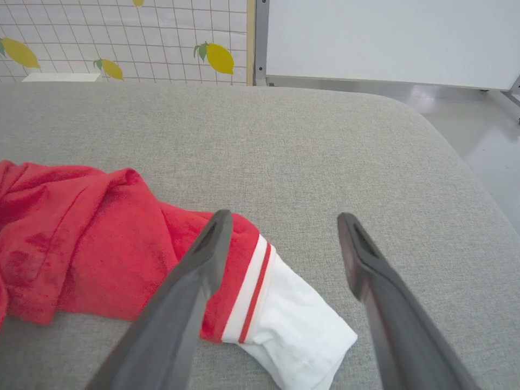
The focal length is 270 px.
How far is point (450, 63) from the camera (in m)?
1.06
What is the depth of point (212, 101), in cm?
36.1
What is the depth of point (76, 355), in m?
0.16
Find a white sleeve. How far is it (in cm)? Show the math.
Position in the image: (296, 331)
Endpoints: (261, 365), (319, 296)
Size in the image = sqrt((319 - 261)**2 + (365 - 296)**2) = 90 px
True size ~ 5.6 cm
Distance from the camera = focal length * true size / size in the image = 270 * 5.6 / 90 = 16.8 cm
